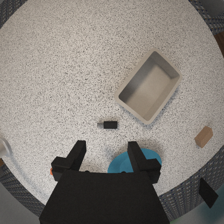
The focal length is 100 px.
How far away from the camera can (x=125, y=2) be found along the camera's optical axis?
0.599 ft

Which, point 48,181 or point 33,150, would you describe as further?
point 48,181

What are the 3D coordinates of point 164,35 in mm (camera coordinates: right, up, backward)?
(146, 214, -205)

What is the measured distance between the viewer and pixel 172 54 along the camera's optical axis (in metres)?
0.216

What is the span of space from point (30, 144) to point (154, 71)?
43.4cm

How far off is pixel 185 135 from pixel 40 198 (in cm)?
76.0

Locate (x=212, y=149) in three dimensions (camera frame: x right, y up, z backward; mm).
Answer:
(442, -165, -280)

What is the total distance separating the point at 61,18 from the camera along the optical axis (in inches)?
7.49

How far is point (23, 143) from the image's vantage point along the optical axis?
26.2cm

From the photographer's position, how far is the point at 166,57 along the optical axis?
0.181 meters

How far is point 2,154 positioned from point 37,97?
1.044 ft

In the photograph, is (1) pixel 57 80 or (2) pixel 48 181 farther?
(2) pixel 48 181

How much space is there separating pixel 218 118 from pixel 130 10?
0.495 meters

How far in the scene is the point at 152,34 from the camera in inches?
8.13

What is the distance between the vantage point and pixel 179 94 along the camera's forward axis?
238 millimetres

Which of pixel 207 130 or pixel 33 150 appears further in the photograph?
pixel 33 150

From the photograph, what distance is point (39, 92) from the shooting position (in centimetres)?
23.2
